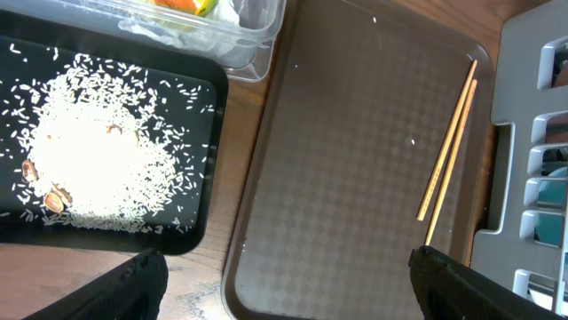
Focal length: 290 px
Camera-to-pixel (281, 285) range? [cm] Approximately 32 cm
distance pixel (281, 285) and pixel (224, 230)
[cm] Approximately 9 cm
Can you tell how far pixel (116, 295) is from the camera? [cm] Approximately 7 cm
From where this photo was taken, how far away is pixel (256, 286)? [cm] Approximately 32 cm
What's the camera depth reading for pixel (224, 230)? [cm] Approximately 31 cm
